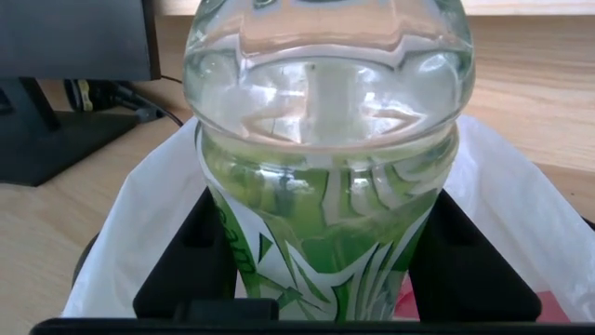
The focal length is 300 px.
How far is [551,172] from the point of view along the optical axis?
31.7 centimetres

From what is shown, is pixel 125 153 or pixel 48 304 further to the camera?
pixel 125 153

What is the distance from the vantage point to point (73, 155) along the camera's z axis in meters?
0.388

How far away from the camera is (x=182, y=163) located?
0.168 meters

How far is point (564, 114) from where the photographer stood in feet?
1.002

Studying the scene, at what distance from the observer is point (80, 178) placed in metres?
0.361

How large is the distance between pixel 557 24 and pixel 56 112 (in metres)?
0.678

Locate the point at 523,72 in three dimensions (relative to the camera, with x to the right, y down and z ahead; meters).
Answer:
(0.227, -0.095, 0.302)

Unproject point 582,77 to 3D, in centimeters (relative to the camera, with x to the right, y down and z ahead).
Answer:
(26.9, -8.5, 28.6)

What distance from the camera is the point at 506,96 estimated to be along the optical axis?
0.318 m

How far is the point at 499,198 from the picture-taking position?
0.185 meters

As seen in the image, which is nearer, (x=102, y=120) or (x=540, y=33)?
(x=540, y=33)

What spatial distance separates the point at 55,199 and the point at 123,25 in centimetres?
19.9

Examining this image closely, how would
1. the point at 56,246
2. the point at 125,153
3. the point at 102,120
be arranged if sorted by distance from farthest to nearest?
the point at 102,120, the point at 125,153, the point at 56,246

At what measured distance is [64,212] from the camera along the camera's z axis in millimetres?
307

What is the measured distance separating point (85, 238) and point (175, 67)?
0.312 m

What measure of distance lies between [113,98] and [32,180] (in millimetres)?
218
